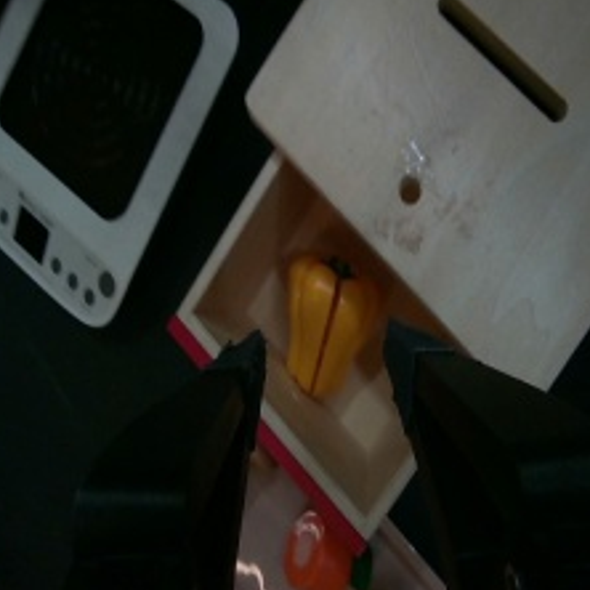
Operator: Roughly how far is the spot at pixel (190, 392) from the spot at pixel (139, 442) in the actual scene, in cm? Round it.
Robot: 2cm
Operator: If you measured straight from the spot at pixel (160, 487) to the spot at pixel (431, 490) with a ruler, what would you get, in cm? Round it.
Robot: 7cm
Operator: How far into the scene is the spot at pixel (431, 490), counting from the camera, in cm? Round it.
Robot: 11cm
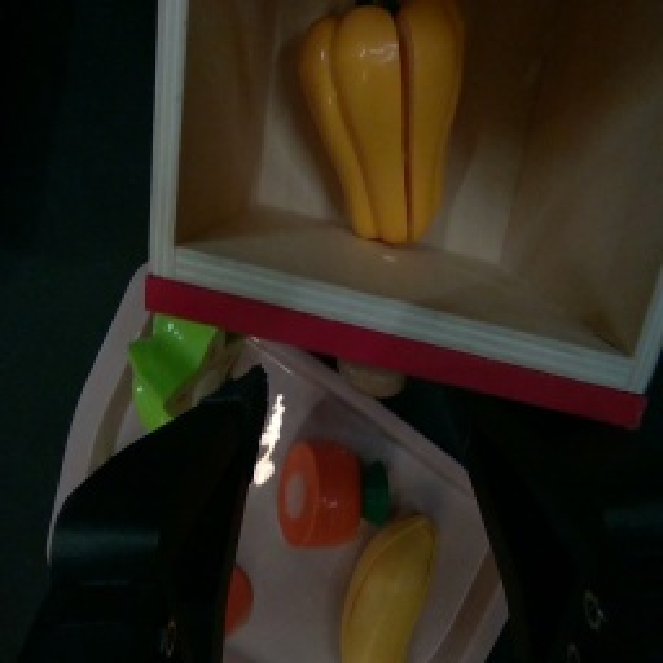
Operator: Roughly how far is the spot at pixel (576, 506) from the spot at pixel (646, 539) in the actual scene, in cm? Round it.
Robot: 1cm
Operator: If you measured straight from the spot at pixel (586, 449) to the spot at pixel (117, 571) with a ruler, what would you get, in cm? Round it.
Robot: 9cm
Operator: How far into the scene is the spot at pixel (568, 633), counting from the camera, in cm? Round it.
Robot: 8cm
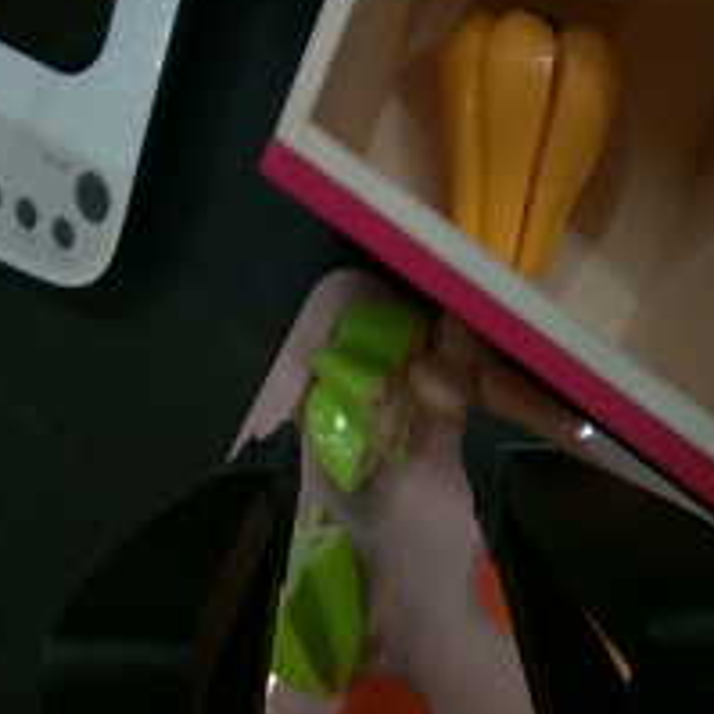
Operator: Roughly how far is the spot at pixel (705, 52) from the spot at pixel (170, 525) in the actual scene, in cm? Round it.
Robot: 23cm
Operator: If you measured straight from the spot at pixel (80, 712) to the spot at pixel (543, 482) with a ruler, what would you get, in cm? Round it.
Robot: 8cm
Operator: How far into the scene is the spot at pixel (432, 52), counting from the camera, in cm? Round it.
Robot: 22cm
